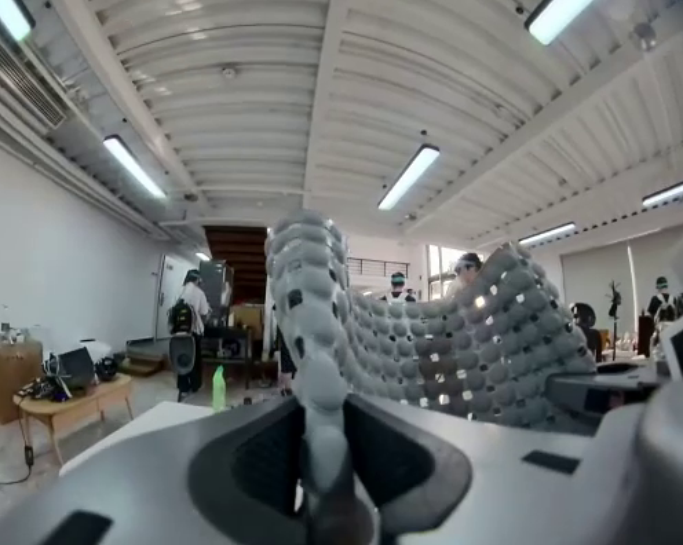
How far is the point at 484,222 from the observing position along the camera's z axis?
3383mm

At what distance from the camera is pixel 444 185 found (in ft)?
8.395

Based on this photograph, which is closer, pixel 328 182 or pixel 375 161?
pixel 375 161

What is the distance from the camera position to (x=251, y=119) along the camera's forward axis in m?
1.594

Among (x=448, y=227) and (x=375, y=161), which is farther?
(x=448, y=227)

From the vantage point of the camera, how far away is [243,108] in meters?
1.463

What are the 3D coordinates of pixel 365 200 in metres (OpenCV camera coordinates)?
(0.360, -1.076, 3.018)

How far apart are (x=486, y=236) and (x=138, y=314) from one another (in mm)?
6967

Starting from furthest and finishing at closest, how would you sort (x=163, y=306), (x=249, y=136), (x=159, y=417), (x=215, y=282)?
(x=163, y=306) > (x=215, y=282) > (x=249, y=136) > (x=159, y=417)

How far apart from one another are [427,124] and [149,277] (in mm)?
5022

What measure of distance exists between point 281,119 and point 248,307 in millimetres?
2546

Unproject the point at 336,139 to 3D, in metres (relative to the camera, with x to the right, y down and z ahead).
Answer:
(-0.035, -1.343, 1.925)

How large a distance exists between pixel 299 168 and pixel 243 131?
0.795 metres

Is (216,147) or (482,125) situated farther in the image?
(216,147)

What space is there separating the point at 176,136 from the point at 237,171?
0.823 metres

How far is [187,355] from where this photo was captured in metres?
1.794

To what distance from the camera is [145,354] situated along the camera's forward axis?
230.9cm

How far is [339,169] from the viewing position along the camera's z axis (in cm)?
240.2

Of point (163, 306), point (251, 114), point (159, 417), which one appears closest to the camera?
point (159, 417)

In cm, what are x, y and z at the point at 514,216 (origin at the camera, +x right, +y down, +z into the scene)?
(301.5, -103.2, 304.5)

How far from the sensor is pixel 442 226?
12.229 ft

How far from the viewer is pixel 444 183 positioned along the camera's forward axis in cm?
253.2

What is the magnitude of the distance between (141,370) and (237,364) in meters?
1.481
